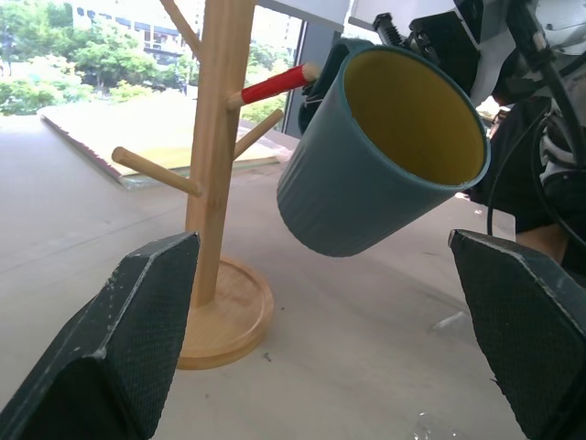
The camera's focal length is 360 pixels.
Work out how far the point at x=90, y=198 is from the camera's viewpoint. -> 16.0 in
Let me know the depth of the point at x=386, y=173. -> 5.7 in
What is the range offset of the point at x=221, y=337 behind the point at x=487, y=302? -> 6.8 in
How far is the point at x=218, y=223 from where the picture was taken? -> 9.9 in
